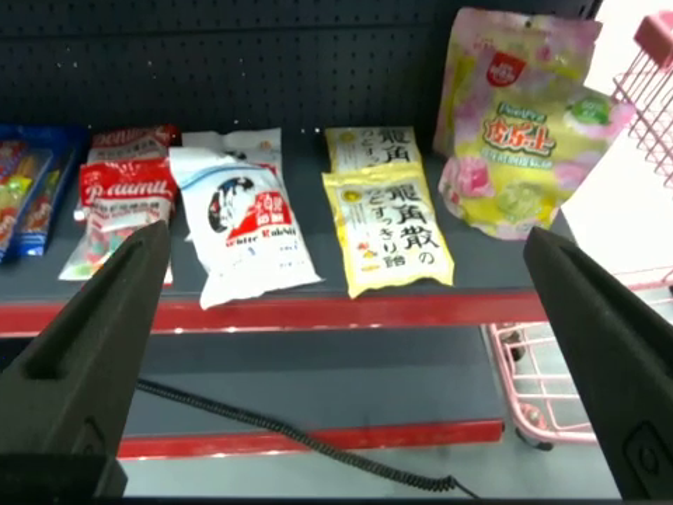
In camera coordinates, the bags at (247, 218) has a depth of 19.8 inches.
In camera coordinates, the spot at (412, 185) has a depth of 22.8 inches.
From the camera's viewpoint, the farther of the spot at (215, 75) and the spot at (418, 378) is the spot at (418, 378).
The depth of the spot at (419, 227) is 21.1 inches.
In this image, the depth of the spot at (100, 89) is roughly 23.2 inches.
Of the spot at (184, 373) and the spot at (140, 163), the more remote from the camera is the spot at (184, 373).
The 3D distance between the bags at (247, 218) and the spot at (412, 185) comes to 8.3 inches.
